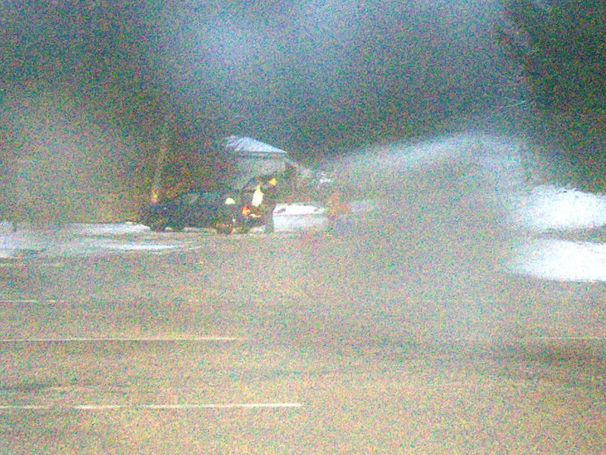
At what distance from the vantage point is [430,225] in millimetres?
42319

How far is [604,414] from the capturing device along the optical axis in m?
7.51

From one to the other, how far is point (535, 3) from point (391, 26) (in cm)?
2835

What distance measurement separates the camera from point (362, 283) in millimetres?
17771

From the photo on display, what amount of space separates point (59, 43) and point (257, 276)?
20.7 metres

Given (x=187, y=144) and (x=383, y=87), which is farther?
(x=383, y=87)

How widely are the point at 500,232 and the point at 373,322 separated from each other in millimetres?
26830

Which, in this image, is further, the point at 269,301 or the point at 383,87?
the point at 383,87

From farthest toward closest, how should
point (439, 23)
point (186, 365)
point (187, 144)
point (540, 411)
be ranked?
1. point (439, 23)
2. point (187, 144)
3. point (186, 365)
4. point (540, 411)

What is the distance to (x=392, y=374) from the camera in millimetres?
8971

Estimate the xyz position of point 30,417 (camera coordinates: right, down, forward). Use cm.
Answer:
(-182, 121, 742)

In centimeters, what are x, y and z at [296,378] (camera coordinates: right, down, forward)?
(-5, 114, 876)

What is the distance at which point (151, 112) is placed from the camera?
4336 cm

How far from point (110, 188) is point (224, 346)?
32.5m

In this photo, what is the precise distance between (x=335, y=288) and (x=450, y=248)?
13427 mm

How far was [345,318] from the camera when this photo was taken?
12593 mm

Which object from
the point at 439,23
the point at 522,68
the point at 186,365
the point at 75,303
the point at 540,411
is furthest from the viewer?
the point at 439,23

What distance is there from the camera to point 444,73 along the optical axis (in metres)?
65.9

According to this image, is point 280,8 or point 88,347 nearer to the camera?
point 88,347

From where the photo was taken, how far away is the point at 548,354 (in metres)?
10.1

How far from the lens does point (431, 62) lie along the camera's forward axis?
66958 millimetres

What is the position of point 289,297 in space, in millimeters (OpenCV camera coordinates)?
(-191, 916, 15271)

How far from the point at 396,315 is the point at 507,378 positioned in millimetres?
3809
